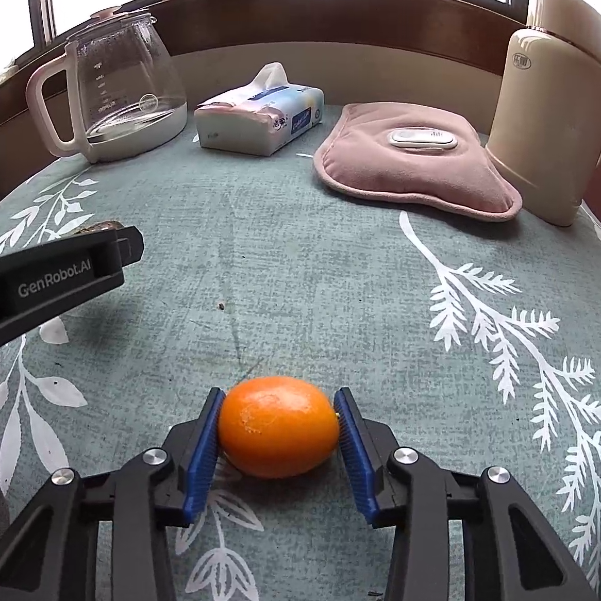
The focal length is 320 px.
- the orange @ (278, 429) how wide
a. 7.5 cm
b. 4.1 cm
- b
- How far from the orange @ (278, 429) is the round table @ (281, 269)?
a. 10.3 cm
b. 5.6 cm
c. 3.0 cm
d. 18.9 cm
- a
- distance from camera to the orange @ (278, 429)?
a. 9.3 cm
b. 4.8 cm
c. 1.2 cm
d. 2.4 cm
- a
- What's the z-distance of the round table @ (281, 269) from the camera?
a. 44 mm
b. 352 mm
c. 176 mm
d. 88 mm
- c
